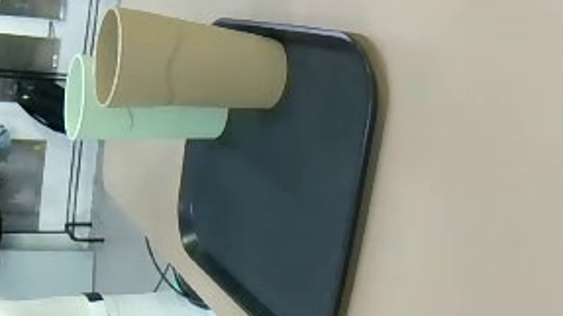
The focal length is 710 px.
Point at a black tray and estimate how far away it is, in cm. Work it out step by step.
Position in the image: (269, 207)
Edge pixels: (250, 315), (299, 29)
Apparent span = sqrt((299 - 250)^2 + (315 - 29)^2) = 290 px
Real span ≈ 26.3 cm
Distance = focal length * real span / apparent span = 710 * 26.3 / 290 = 64.4 cm
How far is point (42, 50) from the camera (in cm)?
419.8
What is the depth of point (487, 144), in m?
0.401
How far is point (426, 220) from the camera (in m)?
0.452
